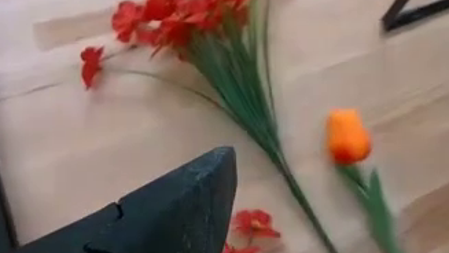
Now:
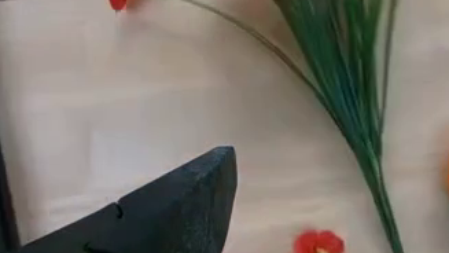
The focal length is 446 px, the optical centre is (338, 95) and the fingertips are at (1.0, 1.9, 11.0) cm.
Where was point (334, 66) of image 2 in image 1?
[236, 95]
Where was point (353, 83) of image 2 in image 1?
[251, 103]
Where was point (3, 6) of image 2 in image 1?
[4, 103]
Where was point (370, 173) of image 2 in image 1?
[277, 162]
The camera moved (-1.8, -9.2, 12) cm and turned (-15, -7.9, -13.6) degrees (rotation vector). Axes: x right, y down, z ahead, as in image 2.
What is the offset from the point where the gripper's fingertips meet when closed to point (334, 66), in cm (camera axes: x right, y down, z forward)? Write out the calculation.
Same point in image 1: (236, 95)
Lens distortion: small
With the camera's turn undone = (236, 95) rotated by (15, 7.9, 13.6) degrees = (313, -40)
Shift in y = -40 − 66 = -106 px
Pixels from centre = -40 − 95 = -135 px
Depth = (focal length × move down − pixels from centre × move ahead) / shift = (446 × (-9.2) − (-135) × 12) / (-106) = (-4103.2 − (-1620)) / (-106) = -2483.2 / (-106) = 23.4 cm
Right of the camera = (x − centre x) × depth / focal length = (334 − 338) × 23.4 / 446 = -0.2 cm
Down from the camera = (y − centre y) × depth / focal length = (66 − 95) × 23.4 / 446 = -1.5 cm
From the fingertips = (right, down, depth) − fingertips = (-0.2, -1.5, 23.4) − (1.0, 1.9, 11.0) = (-1.2, -3.4, 12.4) cm
If I closed now, would that point be between the fingertips? no
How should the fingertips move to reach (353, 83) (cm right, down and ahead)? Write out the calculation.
Same point in image 1: (251, 103)
Lens distortion: small
With the camera's turn undone = (251, 103) rotated by (15, 7.9, 13.6) degrees = (326, -28)
Shift in y = -28 − 83 = -111 px
Pixels from centre = -28 − 95 = -123 px
Depth = (focal length × move down − pixels from centre × move ahead) / shift = (446 × (-9.2) − (-123) × 12) / (-111) = (-4103.2 − (-1476)) / (-111) = -2627.2 / (-111) = 23.7 cm
Right of the camera = (x − centre x) × depth / focal length = (353 − 338) × 23.7 / 446 = 0.8 cm
Down from the camera = (y − centre y) × depth / focal length = (83 − 95) × 23.7 / 446 = -0.6 cm
From the fingertips = (right, down, depth) − fingertips = (0.8, -0.6, 23.7) − (1.0, 1.9, 11.0) = (-0.2, -2.5, 12.7) cm
If I closed now, would that point be between the fingertips? no
